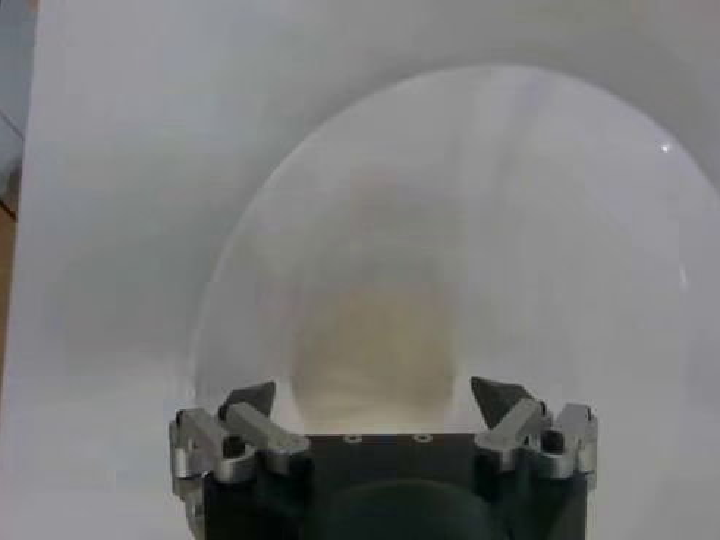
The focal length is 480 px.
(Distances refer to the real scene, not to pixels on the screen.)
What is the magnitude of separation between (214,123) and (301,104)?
43mm

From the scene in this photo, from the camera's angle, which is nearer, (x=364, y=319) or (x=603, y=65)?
(x=364, y=319)

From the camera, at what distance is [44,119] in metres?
0.22

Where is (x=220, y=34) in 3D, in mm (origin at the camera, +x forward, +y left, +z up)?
(233, 67, 113)

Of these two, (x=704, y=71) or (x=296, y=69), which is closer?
(x=296, y=69)

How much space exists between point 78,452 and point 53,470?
0.044 ft

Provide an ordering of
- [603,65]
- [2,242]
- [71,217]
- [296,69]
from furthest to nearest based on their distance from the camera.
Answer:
[2,242] > [603,65] > [296,69] > [71,217]

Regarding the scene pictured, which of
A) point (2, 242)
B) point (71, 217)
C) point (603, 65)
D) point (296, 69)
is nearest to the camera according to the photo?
point (71, 217)

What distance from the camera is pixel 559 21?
0.27 metres

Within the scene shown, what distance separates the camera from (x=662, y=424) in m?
0.28

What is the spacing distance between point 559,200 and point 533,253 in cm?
3.2

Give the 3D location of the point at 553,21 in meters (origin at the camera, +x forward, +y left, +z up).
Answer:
(0.272, -0.108, 0.139)

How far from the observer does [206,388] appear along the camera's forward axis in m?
0.21

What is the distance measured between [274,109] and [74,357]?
151mm

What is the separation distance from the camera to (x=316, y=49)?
243 mm

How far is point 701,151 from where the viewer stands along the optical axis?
11.59 inches

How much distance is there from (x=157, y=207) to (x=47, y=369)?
0.293 ft

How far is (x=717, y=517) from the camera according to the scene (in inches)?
11.64

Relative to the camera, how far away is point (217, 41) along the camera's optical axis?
23.2 cm

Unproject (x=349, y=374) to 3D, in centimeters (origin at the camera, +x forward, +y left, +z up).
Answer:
(24.2, 0.5, -5.3)

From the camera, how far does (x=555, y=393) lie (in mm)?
270

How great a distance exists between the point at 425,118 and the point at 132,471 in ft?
0.72

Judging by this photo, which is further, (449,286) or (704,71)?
(704,71)
